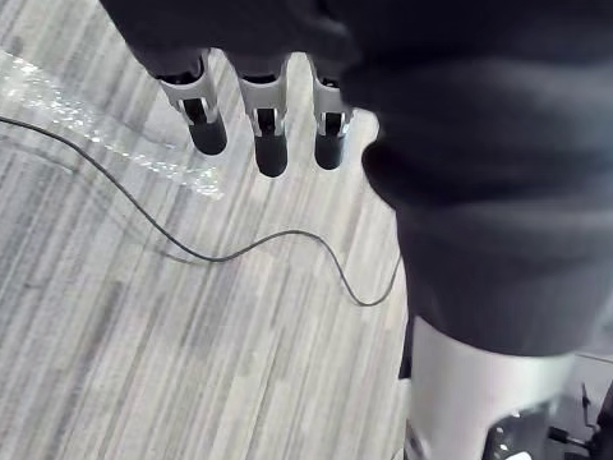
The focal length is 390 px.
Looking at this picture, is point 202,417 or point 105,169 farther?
point 202,417

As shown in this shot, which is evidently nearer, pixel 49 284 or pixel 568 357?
pixel 568 357

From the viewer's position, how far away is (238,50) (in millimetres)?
78

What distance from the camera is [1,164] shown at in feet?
1.726

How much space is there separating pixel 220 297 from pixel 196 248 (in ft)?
0.370

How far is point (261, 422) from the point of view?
0.839 meters

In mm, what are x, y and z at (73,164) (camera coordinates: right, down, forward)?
(-348, -98, 581)

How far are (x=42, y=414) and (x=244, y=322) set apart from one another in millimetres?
350

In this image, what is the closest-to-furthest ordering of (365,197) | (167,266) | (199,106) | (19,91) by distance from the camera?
1. (199,106)
2. (19,91)
3. (167,266)
4. (365,197)

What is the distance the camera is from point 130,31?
8.2cm

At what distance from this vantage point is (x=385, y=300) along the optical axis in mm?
1083

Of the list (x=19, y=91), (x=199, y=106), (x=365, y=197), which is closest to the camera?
(x=199, y=106)

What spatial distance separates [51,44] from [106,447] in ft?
2.057

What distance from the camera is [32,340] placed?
0.563 metres

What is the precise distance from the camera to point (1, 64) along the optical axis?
1.705ft

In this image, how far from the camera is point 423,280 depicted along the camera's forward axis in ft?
0.208

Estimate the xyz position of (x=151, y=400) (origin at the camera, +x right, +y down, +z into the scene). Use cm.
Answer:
(-26.9, 29.7, 68.4)

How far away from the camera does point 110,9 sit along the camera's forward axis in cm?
7.6

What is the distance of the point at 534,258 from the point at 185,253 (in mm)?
707

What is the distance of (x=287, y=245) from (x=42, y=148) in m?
0.480

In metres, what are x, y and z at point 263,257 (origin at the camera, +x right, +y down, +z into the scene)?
(-0.091, 0.061, 0.824)

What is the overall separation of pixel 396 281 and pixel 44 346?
844mm

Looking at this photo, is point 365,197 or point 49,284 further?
point 365,197
